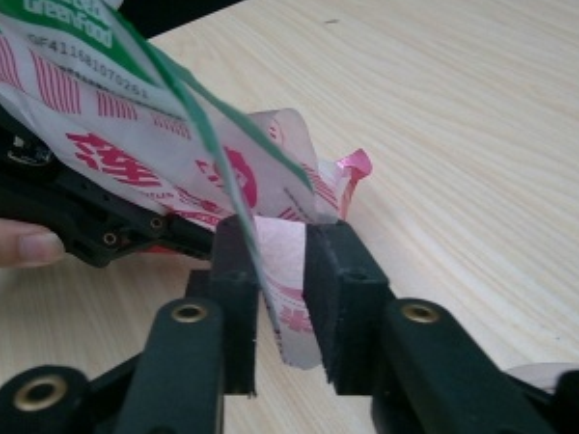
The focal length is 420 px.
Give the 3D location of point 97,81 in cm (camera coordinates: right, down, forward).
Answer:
(-5.0, -3.5, 10.4)

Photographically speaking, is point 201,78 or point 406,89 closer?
point 406,89

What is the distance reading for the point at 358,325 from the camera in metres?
0.078

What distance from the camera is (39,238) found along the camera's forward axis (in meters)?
0.160

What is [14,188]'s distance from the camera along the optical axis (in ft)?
0.492

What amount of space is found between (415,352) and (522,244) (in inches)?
8.35

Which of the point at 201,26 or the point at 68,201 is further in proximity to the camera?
the point at 201,26

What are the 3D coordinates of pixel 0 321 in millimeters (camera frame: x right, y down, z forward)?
(-171, 62, 230)

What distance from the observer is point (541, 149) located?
291 mm

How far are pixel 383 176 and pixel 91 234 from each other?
0.188 metres

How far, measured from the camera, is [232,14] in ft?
1.478

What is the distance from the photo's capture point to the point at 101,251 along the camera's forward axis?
0.555 feet

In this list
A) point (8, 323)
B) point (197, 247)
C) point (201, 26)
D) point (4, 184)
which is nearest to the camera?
point (4, 184)

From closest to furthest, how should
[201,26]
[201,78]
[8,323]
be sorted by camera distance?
[8,323], [201,78], [201,26]

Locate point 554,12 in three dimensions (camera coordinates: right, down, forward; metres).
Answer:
(0.232, -0.181, 0.399)

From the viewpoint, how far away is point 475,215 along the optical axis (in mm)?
260

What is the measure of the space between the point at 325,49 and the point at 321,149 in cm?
13.6

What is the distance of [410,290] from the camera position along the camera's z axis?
0.754 feet

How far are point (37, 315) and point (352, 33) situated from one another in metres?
0.354

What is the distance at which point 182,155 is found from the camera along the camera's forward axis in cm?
10.4

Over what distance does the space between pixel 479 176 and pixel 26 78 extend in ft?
0.844

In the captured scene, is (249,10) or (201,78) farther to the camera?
(249,10)
